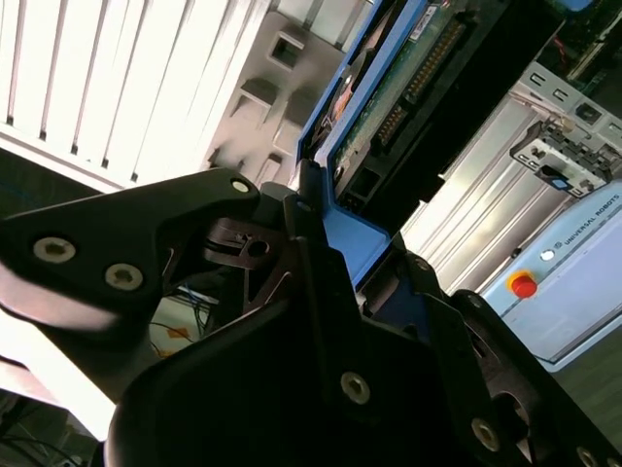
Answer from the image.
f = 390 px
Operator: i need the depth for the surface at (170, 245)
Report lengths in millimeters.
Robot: Roughly 92 millimeters from the viewpoint.
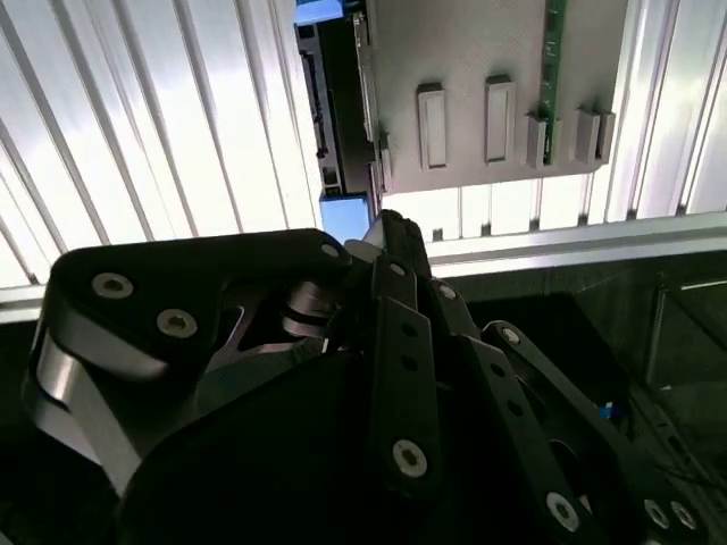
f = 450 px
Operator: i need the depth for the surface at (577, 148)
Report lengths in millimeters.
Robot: Roughly 322 millimeters from the viewpoint.
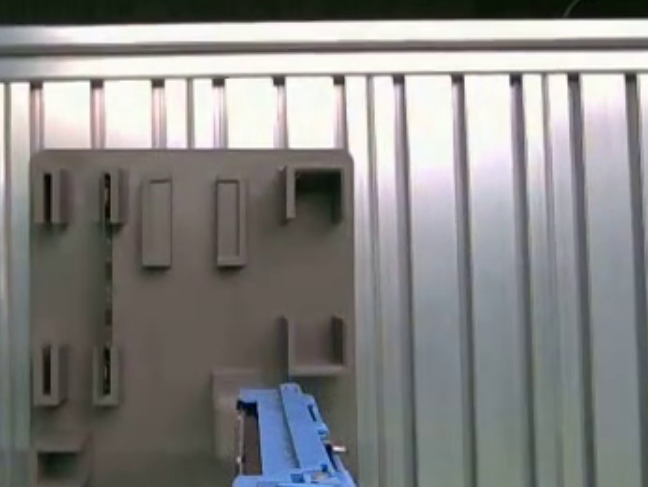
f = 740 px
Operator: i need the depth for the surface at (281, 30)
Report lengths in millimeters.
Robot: Roughly 484 millimeters from the viewpoint.
